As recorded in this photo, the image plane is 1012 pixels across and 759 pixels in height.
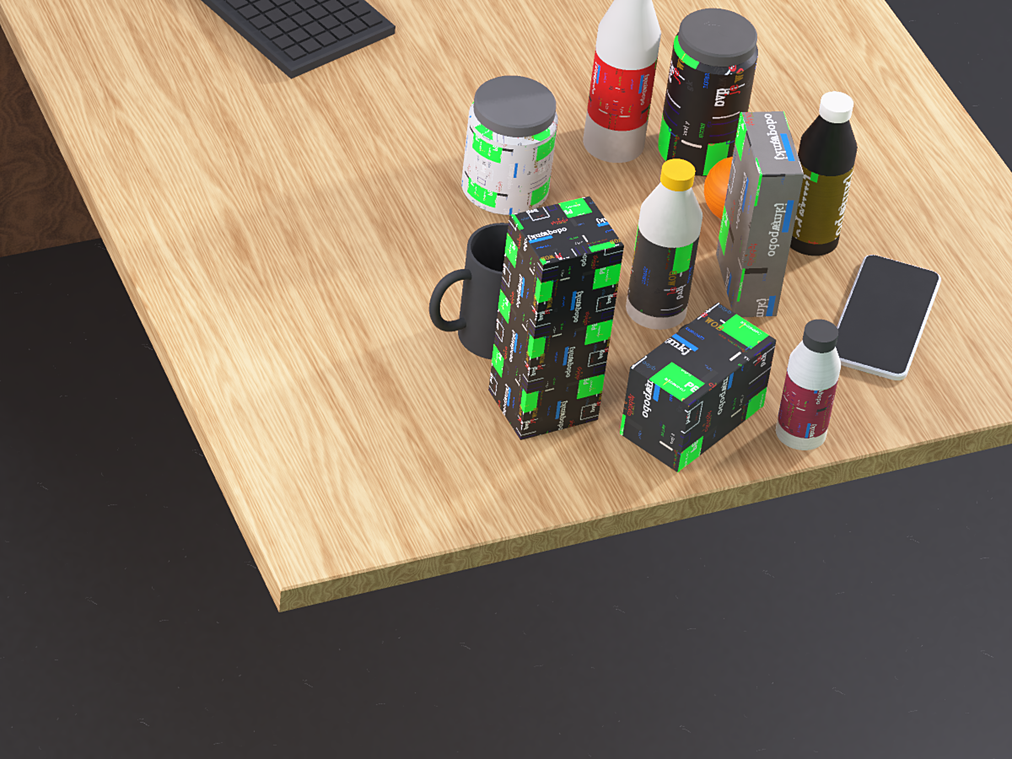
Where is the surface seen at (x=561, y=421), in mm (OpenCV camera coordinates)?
(49, 37, 3299)

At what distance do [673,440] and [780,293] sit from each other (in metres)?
0.23

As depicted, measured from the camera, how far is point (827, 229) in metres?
3.49

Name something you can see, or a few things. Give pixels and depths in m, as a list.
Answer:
- bottle (825,176): 3.443 m
- jar (707,87): 3.499 m

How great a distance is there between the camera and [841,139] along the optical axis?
342.5 cm

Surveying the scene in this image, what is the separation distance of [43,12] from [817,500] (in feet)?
4.51

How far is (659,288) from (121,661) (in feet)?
3.89

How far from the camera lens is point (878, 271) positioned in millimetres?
3491

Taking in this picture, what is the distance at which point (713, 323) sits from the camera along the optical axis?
3304mm

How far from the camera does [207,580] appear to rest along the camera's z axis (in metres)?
4.43

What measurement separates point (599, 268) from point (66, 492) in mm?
1487

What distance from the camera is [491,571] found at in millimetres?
4484

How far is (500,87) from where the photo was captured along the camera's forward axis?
11.399ft

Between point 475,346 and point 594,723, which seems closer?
point 475,346

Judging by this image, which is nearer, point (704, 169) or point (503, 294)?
point (503, 294)

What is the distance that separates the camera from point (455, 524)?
3210mm

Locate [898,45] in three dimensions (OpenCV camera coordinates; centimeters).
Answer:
(39.8, -33.8, 375.9)

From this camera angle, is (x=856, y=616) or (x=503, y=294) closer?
(x=503, y=294)
